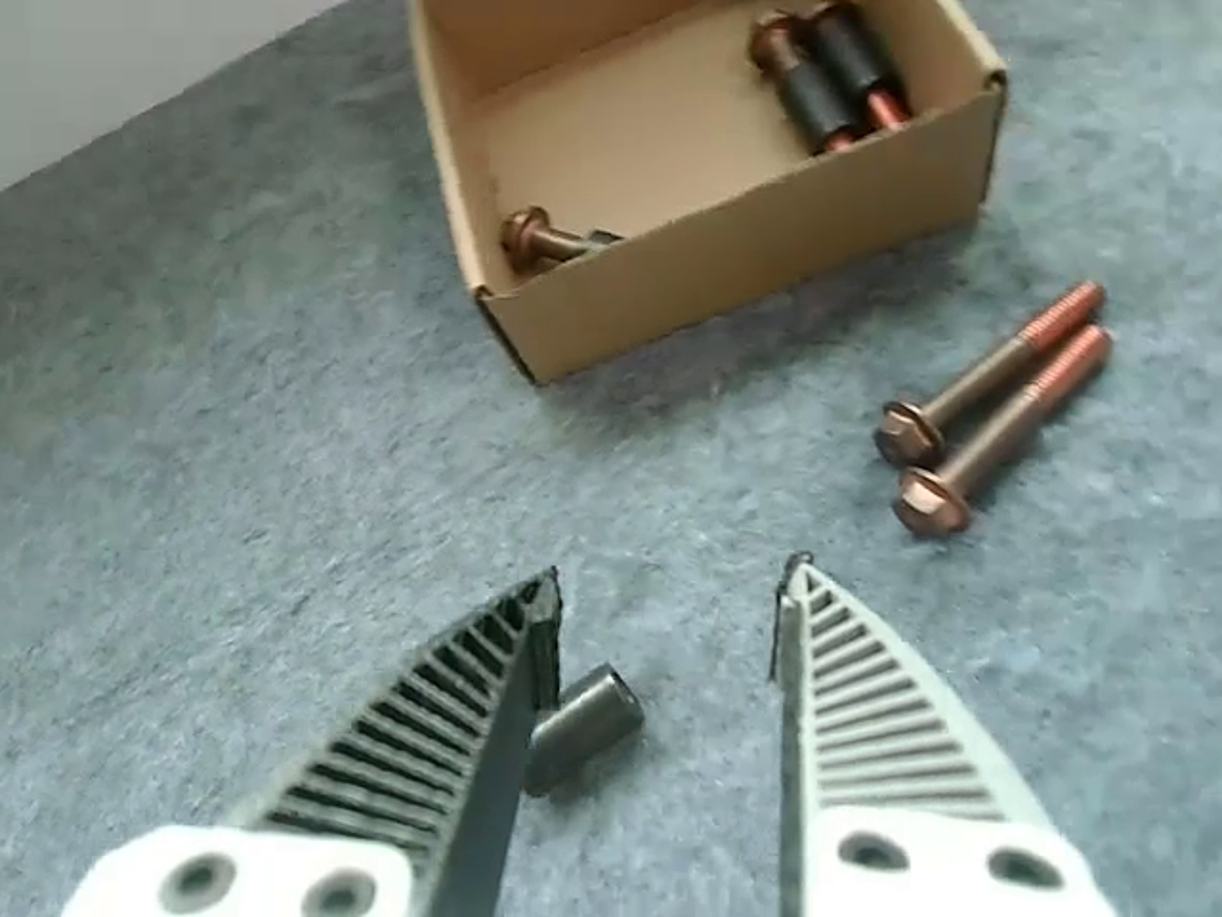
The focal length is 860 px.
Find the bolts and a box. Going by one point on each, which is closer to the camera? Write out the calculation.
Bolts: pixel (1005, 430), depth ~ 22.1 cm
Box: pixel (726, 268), depth ~ 25.6 cm
Depths: 22.1 < 25.6
Answer: bolts
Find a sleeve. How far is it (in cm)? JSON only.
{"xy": [589, 723], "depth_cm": 21.3}
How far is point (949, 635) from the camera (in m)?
0.212
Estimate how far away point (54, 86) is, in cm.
39.9
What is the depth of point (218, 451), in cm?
30.9
